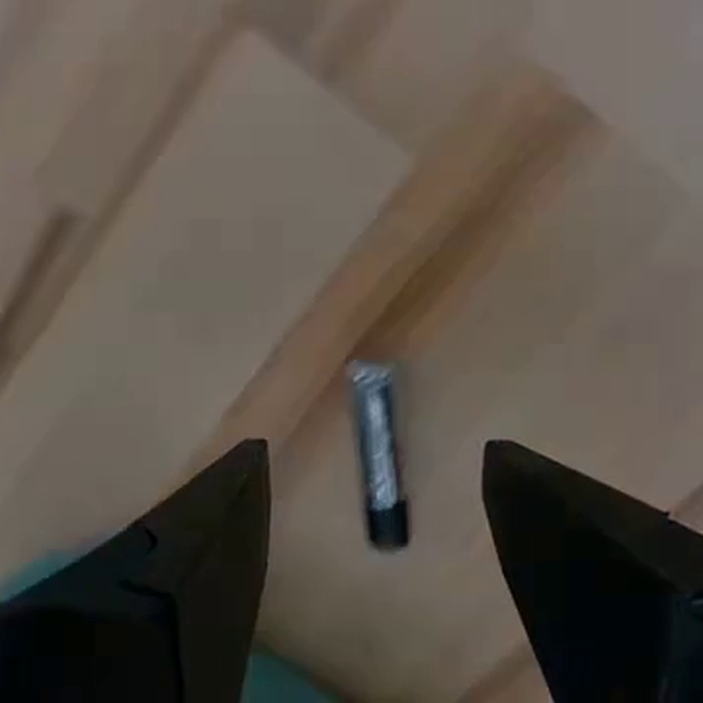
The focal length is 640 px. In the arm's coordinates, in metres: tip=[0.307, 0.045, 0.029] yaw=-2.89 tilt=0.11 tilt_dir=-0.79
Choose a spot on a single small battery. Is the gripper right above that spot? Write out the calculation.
Single small battery: pixel (377, 454)
Spot straight below the gripper: (373, 422)
Offset right in the image ≈ 0.001 m
Offset up in the image ≈ -0.008 m
Image right, in the arm's axes = (cos(yaw), sin(yaw)) = (cos(-2.89), sin(-2.89)) = (-0.969, -0.249)
Image up, in the arm's axes = (-sin(yaw), cos(yaw)) = (0.249, -0.969)
Move = offset right × image right + offset up × image up = 0.001 × (-0.969, -0.249) + (-0.008) × (0.249, -0.969) = (-0.003, 0.008) m
Goal = tip + move = (0.307, 0.045) + (-0.003, 0.008) = (0.304, 0.053) m
Length of the move = √((-0.003)² + 0.008²) = 0.009 m
Lined up (within 0.02 m)? 0.009 < 0.02, so yes
